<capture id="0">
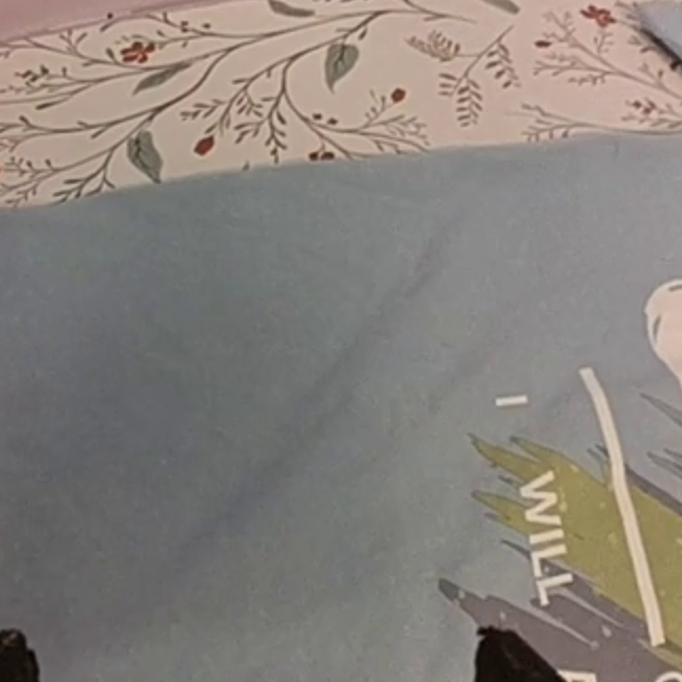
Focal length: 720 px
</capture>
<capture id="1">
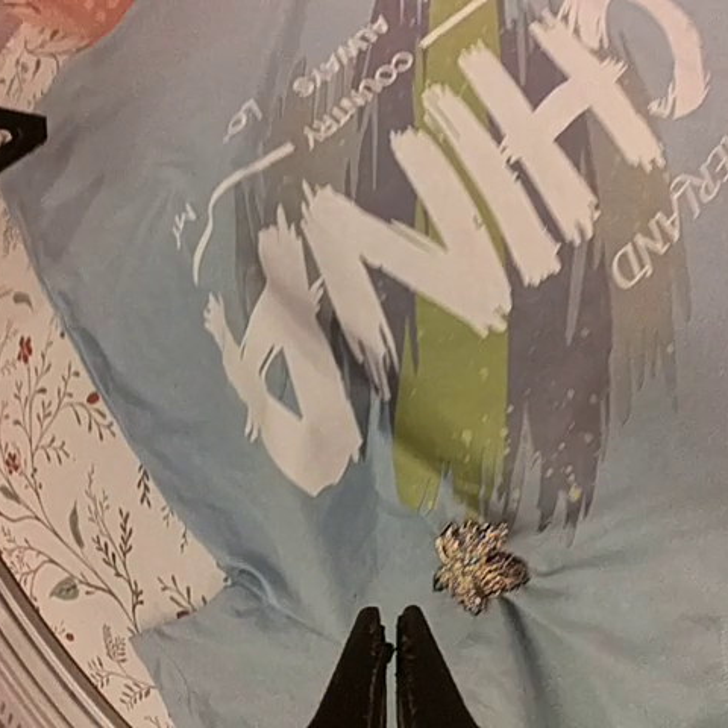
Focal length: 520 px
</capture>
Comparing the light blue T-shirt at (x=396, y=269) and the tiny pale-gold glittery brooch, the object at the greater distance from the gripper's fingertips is the light blue T-shirt.
